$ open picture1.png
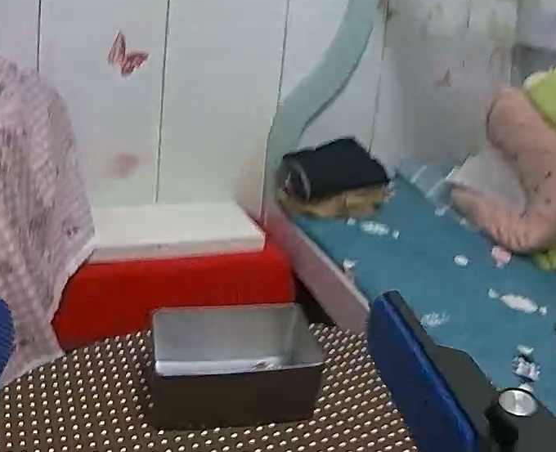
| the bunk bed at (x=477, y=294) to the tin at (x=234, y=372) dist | 1.0 meters |
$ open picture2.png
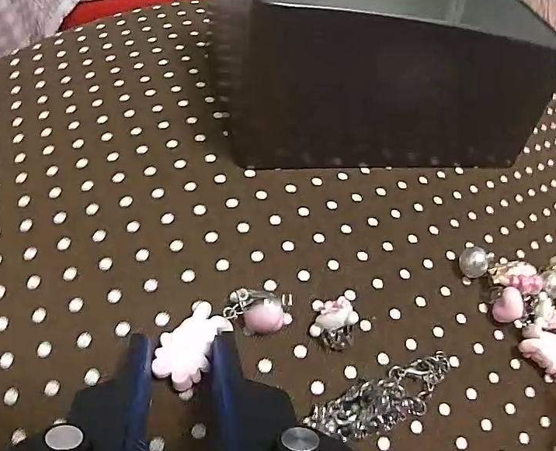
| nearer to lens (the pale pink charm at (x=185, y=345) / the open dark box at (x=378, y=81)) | the pale pink charm |
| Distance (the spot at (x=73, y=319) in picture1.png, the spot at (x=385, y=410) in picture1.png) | 1.1 meters |
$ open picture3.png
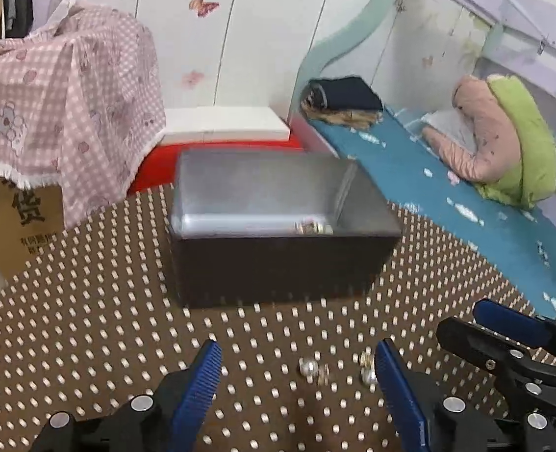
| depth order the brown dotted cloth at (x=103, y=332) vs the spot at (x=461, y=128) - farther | the spot at (x=461, y=128) |
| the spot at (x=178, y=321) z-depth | 0.2 meters |
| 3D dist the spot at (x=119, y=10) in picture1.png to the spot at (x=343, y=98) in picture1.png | 0.8 meters |
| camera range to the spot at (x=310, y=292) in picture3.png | 0.2 meters |
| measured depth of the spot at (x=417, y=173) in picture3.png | 1.1 meters |
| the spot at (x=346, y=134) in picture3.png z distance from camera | 1.2 meters |
